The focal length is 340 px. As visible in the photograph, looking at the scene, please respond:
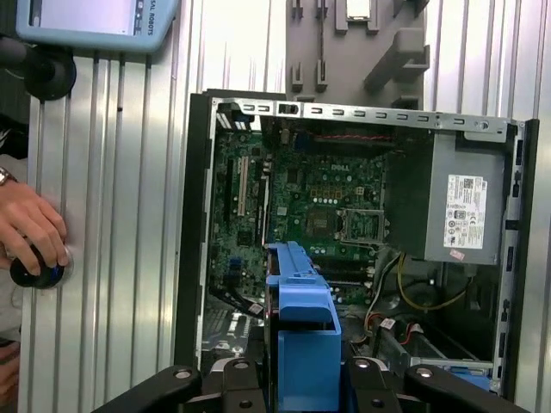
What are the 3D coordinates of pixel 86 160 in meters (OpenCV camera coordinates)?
(-0.288, -0.077, 0.522)

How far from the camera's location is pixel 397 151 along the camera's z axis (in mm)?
439

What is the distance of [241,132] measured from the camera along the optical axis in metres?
0.50

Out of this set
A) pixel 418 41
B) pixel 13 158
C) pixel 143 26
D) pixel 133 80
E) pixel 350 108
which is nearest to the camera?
pixel 350 108

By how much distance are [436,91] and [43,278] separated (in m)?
0.64

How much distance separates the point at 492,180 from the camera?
363 mm

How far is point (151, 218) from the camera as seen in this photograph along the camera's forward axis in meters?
0.52

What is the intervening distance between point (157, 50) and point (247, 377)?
1.664 ft

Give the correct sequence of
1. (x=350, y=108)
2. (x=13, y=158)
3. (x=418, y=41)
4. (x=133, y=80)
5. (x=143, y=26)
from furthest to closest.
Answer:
1. (x=13, y=158)
2. (x=133, y=80)
3. (x=143, y=26)
4. (x=418, y=41)
5. (x=350, y=108)

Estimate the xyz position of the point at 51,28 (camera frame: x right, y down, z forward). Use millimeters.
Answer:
(-319, -261, 485)

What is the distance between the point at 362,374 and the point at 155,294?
0.47m

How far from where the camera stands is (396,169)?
46.6 centimetres

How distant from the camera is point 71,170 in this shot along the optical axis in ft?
1.71

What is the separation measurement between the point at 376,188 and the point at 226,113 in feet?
0.80

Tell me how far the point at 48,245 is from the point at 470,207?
537 millimetres

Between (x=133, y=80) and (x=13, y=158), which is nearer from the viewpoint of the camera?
(x=133, y=80)

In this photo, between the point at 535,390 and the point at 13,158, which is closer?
the point at 535,390

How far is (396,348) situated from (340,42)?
42.9cm

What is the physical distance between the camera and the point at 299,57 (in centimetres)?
51.0

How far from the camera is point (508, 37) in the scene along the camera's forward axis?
1.706 ft

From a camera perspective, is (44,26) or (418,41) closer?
(418,41)

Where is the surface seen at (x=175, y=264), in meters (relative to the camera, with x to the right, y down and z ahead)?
(-0.151, 0.083, 0.525)

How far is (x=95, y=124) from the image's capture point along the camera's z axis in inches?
20.59
